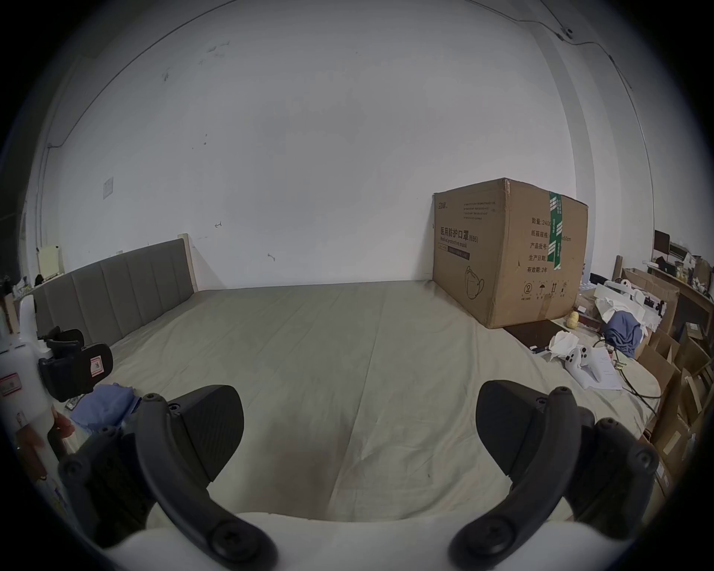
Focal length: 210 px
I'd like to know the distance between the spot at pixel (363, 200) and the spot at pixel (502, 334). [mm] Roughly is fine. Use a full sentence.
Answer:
The Euclidean distance from the spot at pixel (363, 200) to the spot at pixel (502, 334) measures 895 mm.
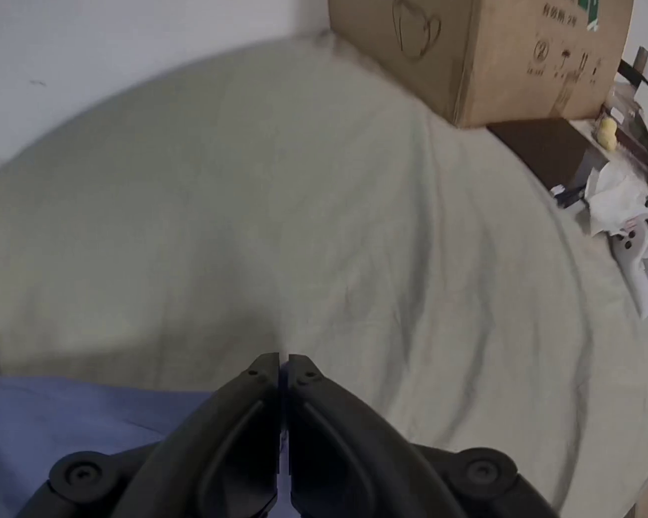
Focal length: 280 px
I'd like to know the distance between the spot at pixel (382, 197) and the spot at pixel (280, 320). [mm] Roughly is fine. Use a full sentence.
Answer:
The Euclidean distance from the spot at pixel (382, 197) to the spot at pixel (280, 320) measures 172 mm.
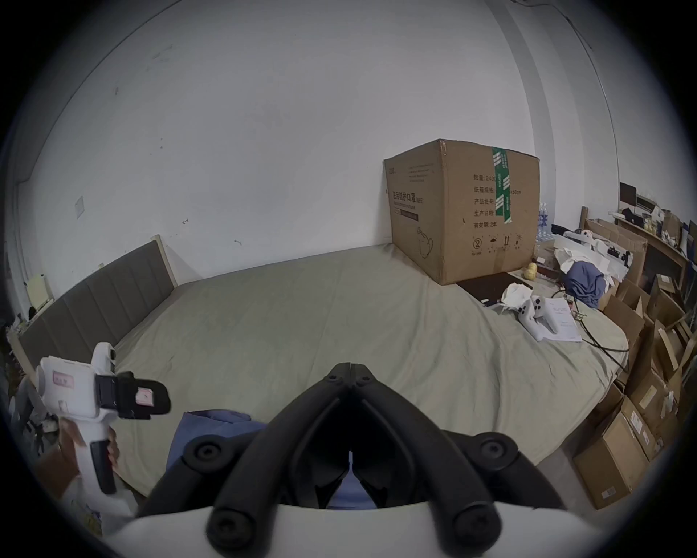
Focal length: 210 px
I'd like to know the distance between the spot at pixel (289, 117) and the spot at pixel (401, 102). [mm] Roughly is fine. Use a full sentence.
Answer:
The Euclidean distance from the spot at pixel (289, 117) to the spot at pixel (401, 102) measures 641 mm.
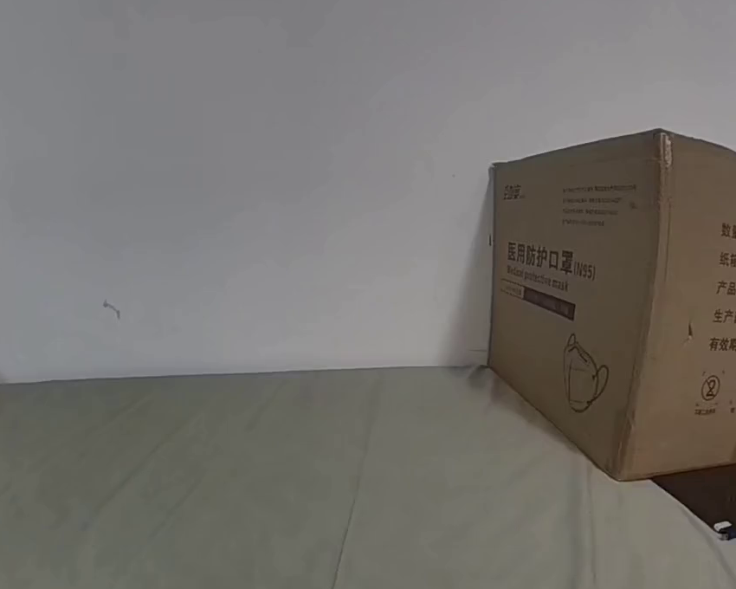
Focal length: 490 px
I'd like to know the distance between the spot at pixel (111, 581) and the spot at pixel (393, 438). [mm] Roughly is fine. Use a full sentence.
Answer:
The Euclidean distance from the spot at pixel (111, 581) to the spot at pixel (393, 438) measures 486 mm.
